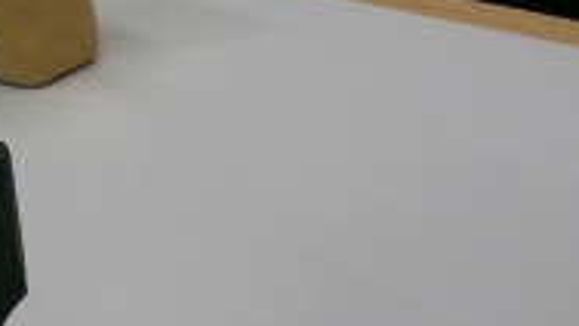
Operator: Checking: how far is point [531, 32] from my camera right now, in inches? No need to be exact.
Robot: I'd say 18 in.
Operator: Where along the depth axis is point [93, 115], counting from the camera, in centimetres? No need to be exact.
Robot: Maybe 34 cm.
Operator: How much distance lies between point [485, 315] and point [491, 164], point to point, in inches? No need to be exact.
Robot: Approximately 4 in.
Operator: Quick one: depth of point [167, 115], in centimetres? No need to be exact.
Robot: 34 cm, roughly.
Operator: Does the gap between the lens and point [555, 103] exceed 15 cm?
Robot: yep
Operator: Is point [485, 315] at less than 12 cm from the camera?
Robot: nope
